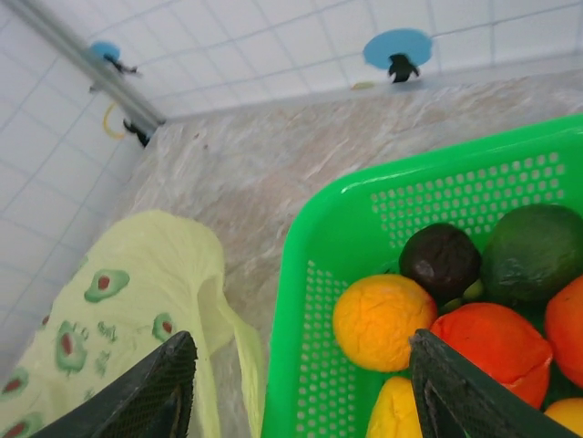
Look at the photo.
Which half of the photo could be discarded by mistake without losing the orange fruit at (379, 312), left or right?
Left
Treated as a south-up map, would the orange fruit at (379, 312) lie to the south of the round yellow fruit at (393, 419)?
Yes
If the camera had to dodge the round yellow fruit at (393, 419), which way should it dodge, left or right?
Left
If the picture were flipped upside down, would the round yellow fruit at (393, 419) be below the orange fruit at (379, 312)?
No
